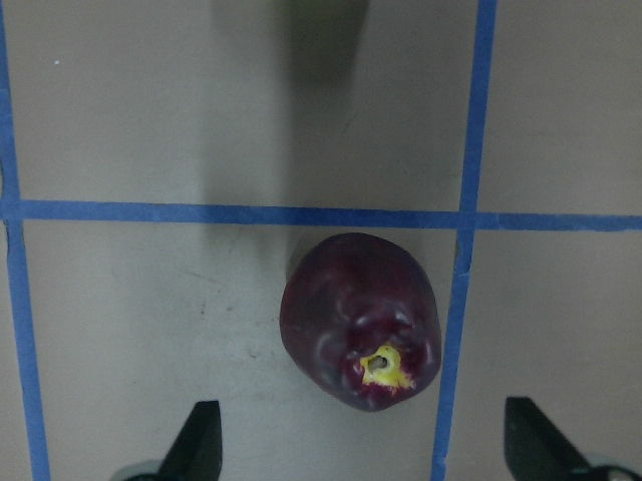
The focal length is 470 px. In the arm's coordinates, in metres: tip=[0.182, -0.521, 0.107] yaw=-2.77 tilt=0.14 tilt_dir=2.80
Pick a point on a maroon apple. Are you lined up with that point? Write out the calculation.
Maroon apple: pixel (359, 323)
Spot straight below the gripper: (346, 367)
Error right in the picture: about 0.006 m
Error up in the picture: about 0.018 m
Picture right, in the arm's axes = (cos(yaw), sin(yaw)) = (cos(-2.77), sin(-2.77)) = (-0.932, -0.363)
Picture up, in the arm's axes = (-sin(yaw), cos(yaw)) = (0.363, -0.932)
Move = error right * picture right + error up * picture up = 0.006 * (-0.932, -0.363) + 0.018 * (0.363, -0.932) = (0.001, -0.019) m
Target = tip + move = (0.182, -0.521) + (0.001, -0.019) = (0.183, -0.540) m
Distance to move = sqrt(0.001^2 + (-0.019)^2) = 0.019 m
Lined up (within 0.02 m)? 0.019 < 0.02, so yes
